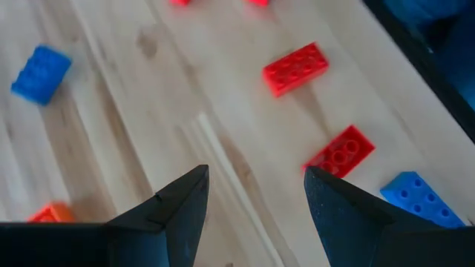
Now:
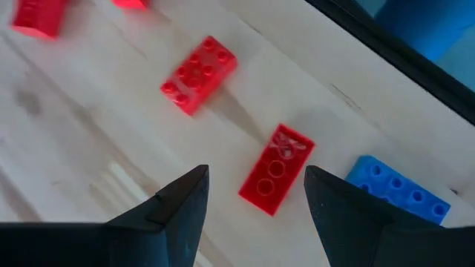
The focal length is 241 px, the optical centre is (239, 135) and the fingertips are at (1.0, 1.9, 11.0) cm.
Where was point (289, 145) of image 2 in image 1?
[354, 143]
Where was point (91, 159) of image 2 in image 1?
[184, 106]
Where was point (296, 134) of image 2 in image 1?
[362, 136]
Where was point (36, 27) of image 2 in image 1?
out of view
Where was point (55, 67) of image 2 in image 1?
[177, 27]
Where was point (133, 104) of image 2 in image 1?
[233, 76]
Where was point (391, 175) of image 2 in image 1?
[428, 190]
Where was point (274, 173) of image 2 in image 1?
[336, 160]
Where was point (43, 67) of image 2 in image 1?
[168, 24]
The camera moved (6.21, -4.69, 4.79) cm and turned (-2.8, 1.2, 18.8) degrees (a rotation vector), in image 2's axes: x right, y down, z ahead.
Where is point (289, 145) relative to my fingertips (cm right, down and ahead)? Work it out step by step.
Same point in image 1: (354, 143)
Lens distortion: small
With the camera's turn undone = (354, 143) rotated by (2.8, -1.2, -18.8) degrees = (343, 95)
Parallax in x = 343 - 289 = 54 px
Pixels from centre = 343 - 239 = 104 px
Depth = (focal length * move right - pixels from centre * move ahead) / parallax = (241 * 6.21 - 104 * 4.79) / 54 = (1496.61 - 498.16) / 54 = 998.45 / 54 = 18.5 cm
Right of the camera = (x - centre x) * depth / focal length = (289 - 239) * 18.5 / 241 = 3.8 cm
Down from the camera = (y - centre y) * depth / focal length = (145 - 135) * 18.5 / 241 = 0.8 cm
From the fingertips = (right, down, depth) - fingertips = (3.8, 0.8, 18.5) - (1.0, 1.9, 11.0) = (2.8, -1.1, 7.5) cm
Would closing now pinch that exact spot? no
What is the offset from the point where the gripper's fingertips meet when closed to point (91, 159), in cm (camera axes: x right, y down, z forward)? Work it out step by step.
Same point in image 1: (184, 106)
Lens distortion: small
With the camera's turn undone = (184, 106) rotated by (2.8, -1.2, -18.8) degrees = (170, 114)
Parallax in x = 170 - 91 = 79 px
Pixels from centre = 170 - 239 = -69 px
Depth = (focal length * move right - pixels from centre * move ahead) / parallax = (241 * 6.21 - (-69) * 4.79) / 79 = (1496.61 - (-330.51)) / 79 = 1827.12 / 79 = 23.1 cm
Right of the camera = (x - centre x) * depth / focal length = (91 - 239) * 23.1 / 241 = -14.2 cm
Down from the camera = (y - centre y) * depth / focal length = (159 - 135) * 23.1 / 241 = 2.3 cm
From the fingertips = (right, down, depth) - fingertips = (-14.2, 2.3, 23.1) - (1.0, 1.9, 11.0) = (-15.2, 0.4, 12.1) cm
Would closing now pinch that exact spot? no
